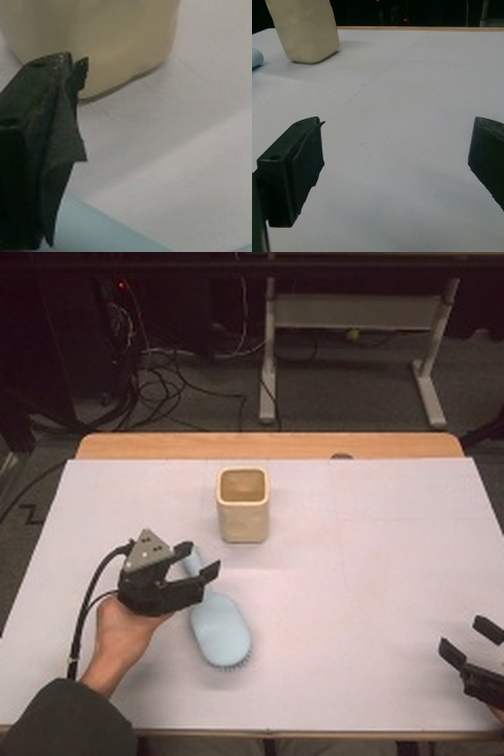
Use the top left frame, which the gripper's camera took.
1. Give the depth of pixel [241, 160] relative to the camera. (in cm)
21.2
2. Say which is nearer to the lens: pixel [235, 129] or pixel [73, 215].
pixel [73, 215]
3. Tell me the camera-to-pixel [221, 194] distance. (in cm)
20.0
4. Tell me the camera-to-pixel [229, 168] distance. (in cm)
20.9
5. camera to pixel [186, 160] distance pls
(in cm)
21.1
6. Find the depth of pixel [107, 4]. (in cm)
18.7
